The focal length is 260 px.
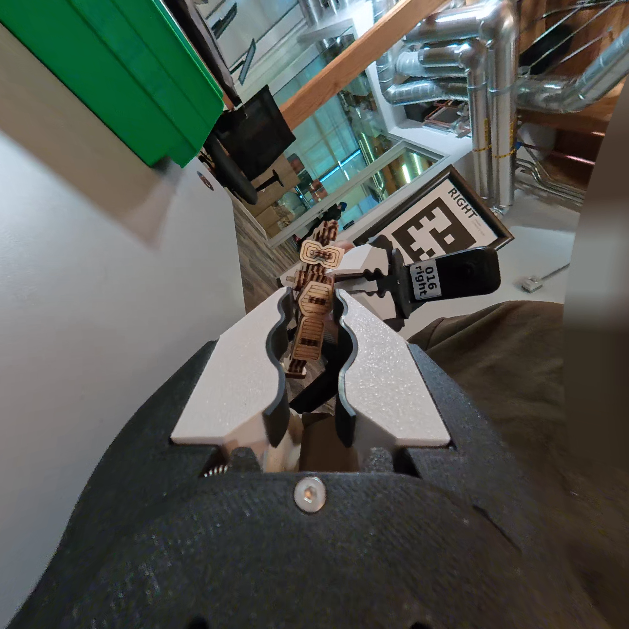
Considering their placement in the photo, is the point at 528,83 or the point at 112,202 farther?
the point at 528,83

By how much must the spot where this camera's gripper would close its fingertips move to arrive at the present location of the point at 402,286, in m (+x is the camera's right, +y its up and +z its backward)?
(0.090, 0.014, -0.117)

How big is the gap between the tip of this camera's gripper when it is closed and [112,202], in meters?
0.166

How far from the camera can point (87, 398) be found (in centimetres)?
10.7

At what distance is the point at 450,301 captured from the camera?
8.711 feet

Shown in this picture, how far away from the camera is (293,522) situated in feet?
0.152

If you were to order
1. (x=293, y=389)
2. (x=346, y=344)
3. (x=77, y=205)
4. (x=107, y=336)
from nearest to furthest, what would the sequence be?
(x=346, y=344), (x=107, y=336), (x=77, y=205), (x=293, y=389)

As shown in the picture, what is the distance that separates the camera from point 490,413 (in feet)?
0.777

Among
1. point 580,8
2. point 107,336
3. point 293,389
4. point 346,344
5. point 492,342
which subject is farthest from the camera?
point 580,8

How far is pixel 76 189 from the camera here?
6.59 inches

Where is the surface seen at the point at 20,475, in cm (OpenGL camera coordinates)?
(-8.9, -4.8, -7.9)

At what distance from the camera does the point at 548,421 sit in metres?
0.213

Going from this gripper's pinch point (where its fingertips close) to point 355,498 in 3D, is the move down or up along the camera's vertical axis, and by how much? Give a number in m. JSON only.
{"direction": "down", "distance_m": 0.049}

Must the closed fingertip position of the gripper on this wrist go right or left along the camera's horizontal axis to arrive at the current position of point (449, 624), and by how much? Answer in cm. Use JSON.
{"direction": "right", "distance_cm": 1.9}

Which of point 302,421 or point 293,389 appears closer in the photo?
point 302,421

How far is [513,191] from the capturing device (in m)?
2.538

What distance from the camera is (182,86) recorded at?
0.236 meters

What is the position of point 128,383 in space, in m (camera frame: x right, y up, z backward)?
(-0.088, -0.033, -0.125)

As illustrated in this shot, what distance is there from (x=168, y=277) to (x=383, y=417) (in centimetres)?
19.1

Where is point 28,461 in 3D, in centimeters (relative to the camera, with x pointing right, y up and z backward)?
(-8.9, -4.6, -8.3)

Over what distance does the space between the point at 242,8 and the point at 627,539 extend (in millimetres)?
7327

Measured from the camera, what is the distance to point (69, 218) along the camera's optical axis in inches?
5.90

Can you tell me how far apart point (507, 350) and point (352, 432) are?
0.928 ft

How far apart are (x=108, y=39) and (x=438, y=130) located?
4.029 m

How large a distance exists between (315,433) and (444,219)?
0.628 meters

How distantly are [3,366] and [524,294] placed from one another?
3.042 metres

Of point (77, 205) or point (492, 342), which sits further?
point (492, 342)
